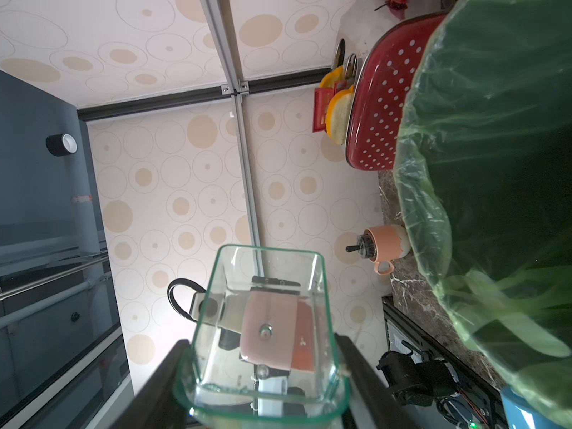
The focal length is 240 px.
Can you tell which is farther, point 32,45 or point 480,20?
point 32,45

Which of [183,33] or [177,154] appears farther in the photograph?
[177,154]

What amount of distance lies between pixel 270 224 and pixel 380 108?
20.36 inches

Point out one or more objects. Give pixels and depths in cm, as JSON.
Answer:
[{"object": "peach mug", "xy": [385, 247], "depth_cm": 64.5}]

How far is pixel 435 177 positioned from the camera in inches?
8.09

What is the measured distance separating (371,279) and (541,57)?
0.78 m

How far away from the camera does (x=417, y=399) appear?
1.728 feet

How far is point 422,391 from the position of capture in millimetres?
535

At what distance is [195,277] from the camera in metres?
0.82

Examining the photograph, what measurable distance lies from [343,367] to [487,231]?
0.631 feet

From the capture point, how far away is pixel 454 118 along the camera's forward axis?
19.1 centimetres

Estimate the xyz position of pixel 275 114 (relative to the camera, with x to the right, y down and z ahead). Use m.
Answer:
(-0.040, -0.316, 0.816)

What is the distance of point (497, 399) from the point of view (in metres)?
0.47

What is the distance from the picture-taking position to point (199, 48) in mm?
577

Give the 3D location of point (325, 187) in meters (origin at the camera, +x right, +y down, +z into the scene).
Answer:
(0.131, -0.088, 0.845)

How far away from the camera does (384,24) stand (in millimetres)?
346

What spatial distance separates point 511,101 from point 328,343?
0.21 metres

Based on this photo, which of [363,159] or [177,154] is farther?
[177,154]
